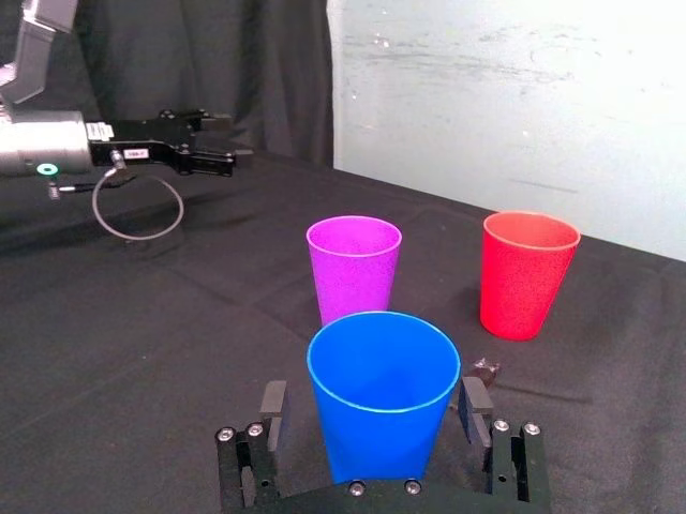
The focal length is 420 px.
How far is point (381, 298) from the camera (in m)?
0.288
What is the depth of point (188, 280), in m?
0.387
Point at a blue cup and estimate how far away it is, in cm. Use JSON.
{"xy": [382, 396], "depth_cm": 22.7}
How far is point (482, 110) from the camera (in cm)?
79.2
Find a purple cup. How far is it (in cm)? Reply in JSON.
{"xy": [354, 268], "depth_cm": 26.2}
